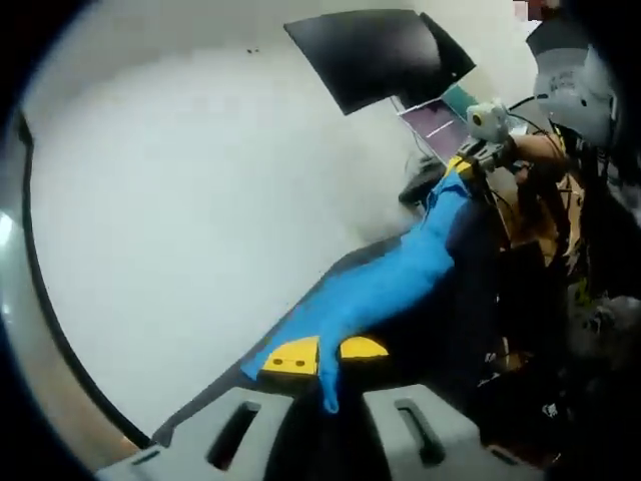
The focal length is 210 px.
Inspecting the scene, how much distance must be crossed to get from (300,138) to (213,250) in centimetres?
75.0

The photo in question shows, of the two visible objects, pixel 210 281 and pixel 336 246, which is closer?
pixel 210 281

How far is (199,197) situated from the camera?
70.2 cm

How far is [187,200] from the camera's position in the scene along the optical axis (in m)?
0.671

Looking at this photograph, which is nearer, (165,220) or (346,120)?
(165,220)

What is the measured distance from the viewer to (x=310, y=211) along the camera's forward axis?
0.973m

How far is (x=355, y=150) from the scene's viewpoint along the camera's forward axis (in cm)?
129.2

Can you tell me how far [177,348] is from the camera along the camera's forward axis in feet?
1.703

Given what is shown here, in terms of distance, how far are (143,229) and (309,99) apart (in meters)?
1.259

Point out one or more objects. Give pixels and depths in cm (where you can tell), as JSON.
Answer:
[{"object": "blue cloth", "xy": [386, 286]}, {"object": "dark monitor", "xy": [376, 55]}, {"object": "white tabletop", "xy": [180, 200], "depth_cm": 65.5}]

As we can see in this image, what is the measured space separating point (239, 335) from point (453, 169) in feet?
2.566

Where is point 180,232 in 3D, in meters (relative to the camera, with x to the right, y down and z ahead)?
(-0.515, -0.027, 0.633)

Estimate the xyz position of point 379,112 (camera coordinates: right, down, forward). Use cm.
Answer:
(51.8, -121.4, 170.7)

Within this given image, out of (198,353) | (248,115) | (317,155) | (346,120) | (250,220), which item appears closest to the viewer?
(198,353)

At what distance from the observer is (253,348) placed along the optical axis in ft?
2.108

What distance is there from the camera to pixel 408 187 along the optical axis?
4.730 ft

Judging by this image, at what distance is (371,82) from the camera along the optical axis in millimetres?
493

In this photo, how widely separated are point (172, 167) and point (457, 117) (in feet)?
3.826
